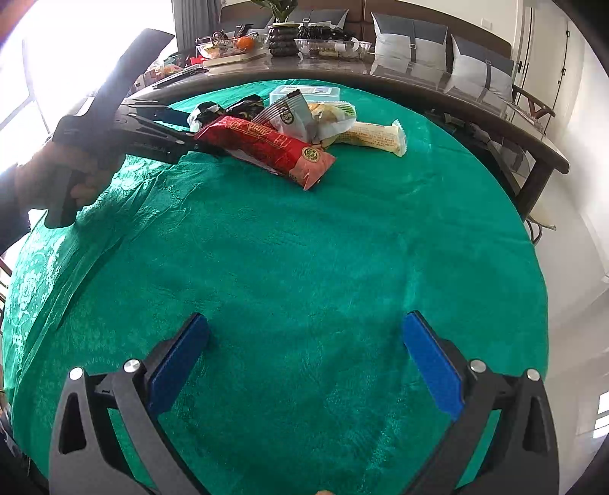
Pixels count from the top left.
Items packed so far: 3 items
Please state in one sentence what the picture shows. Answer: The picture shows a hand-held gripper reaching towards packaged items on a green-covered round table, seen from above another pair of gripper jaws with blue pads.
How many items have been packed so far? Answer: 3 items
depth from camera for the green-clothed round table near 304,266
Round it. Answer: 13 cm
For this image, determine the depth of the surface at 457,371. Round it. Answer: 6 cm
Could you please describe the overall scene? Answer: A round table covered with a green cloth fills much of the view, with several packaged items gathered near its far side. A hand at the left holds a dark gripper device close to a red packet, while two dark jaws with blue pads appear in the foreground. Behind the table are a dark, glossy table bearing assorted items and some grey cushions.
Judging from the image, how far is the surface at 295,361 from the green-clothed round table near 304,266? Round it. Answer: 5 cm
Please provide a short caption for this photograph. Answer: Gripper above a green-covered round table
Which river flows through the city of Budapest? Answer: The Danube
